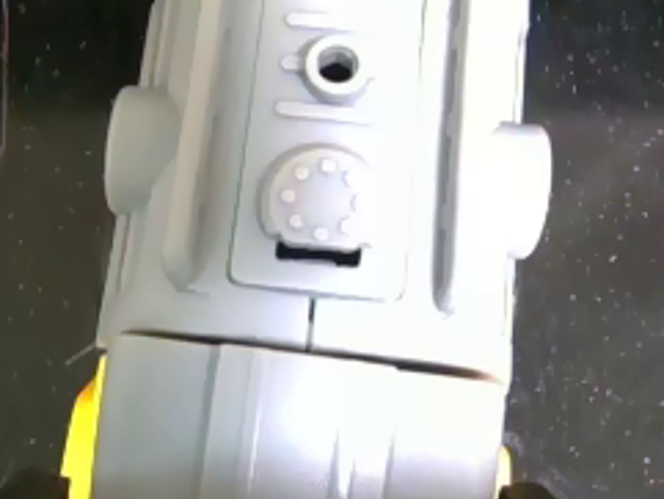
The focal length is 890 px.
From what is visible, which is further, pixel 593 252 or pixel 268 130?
pixel 593 252

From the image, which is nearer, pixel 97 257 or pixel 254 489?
pixel 254 489

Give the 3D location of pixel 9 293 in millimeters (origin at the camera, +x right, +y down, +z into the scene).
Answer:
(-58, 8, 155)

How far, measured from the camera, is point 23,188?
16.1cm

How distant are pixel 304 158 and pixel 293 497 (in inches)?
1.30

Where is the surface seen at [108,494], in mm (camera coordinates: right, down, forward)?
(-22, 24, 85)

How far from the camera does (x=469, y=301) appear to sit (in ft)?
0.294

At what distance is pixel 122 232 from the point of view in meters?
0.096

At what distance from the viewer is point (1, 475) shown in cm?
14.7

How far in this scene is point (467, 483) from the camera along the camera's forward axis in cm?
8.7

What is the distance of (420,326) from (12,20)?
0.393 ft

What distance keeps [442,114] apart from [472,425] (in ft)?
0.104

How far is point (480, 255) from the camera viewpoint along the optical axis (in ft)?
0.298

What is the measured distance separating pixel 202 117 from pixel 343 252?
0.021 meters

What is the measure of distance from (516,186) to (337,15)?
2.6cm

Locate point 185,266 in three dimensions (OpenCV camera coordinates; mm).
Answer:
(-15, 2, 88)

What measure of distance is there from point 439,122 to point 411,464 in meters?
0.035

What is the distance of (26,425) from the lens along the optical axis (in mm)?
150

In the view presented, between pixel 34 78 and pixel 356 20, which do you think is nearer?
pixel 356 20

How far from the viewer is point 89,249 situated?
159 millimetres

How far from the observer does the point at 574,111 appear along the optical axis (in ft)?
0.578
